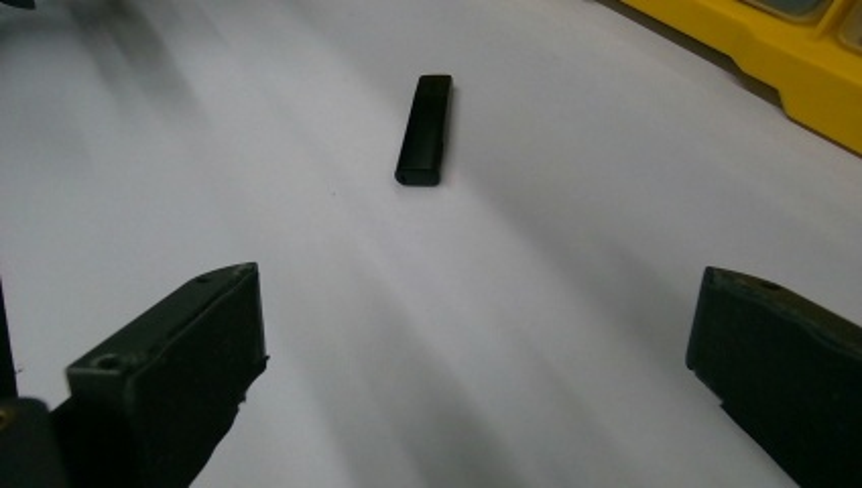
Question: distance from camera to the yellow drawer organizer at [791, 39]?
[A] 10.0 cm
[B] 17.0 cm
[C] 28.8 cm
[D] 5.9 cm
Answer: B

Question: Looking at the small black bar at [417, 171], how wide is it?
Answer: 1.6 cm

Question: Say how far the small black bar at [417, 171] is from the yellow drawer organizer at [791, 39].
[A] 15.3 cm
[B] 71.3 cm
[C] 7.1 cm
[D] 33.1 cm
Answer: A

